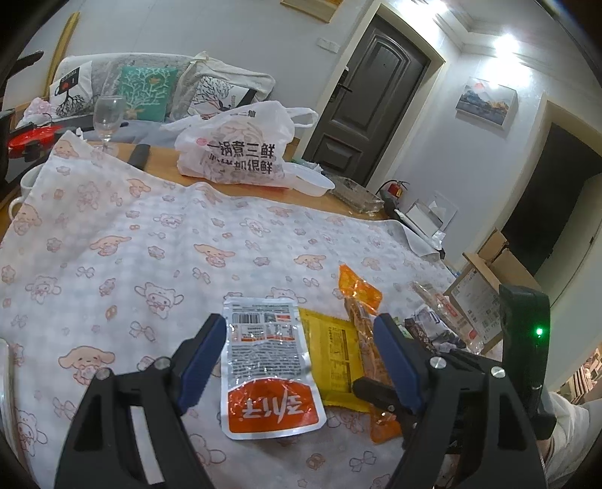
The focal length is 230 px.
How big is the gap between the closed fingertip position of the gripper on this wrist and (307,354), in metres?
0.060

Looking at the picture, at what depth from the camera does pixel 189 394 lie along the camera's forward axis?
65 millimetres

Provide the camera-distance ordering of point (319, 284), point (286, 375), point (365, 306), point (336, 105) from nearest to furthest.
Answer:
1. point (286, 375)
2. point (365, 306)
3. point (319, 284)
4. point (336, 105)

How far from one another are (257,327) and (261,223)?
0.619 ft

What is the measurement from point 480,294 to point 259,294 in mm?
384

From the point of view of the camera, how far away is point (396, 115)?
6.436 ft

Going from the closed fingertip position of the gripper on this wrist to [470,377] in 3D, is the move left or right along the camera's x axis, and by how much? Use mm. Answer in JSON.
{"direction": "right", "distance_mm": 65}

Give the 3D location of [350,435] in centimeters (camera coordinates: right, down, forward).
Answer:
(4.0, 14.3, 13.7)

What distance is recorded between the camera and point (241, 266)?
0.819 ft

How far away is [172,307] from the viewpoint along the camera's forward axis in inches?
6.57

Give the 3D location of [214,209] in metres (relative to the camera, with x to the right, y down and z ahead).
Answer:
(-0.125, -0.065, 0.315)

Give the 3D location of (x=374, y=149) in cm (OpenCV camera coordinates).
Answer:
(79.5, -111.6, 219.6)

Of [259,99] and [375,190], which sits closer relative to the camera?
[259,99]

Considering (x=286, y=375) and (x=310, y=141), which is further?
(x=310, y=141)

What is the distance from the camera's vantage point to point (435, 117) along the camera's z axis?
68.47 inches

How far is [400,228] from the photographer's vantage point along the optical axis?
0.566 m

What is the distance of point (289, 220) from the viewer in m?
0.385

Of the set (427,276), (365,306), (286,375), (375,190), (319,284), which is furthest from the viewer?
(375,190)

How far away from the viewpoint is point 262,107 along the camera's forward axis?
0.330m

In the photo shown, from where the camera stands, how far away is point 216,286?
0.686 ft

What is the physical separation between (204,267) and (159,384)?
0.561ft

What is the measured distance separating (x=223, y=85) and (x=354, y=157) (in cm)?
151.8

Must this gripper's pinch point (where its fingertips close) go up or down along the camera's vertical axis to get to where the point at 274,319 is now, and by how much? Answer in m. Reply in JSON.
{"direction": "down", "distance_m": 0.023}

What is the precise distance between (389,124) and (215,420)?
8.593ft

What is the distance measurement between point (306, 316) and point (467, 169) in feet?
6.815

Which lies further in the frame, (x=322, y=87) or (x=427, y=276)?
(x=322, y=87)

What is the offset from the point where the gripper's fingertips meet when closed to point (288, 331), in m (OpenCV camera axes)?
(-0.010, 0.030, 0.057)
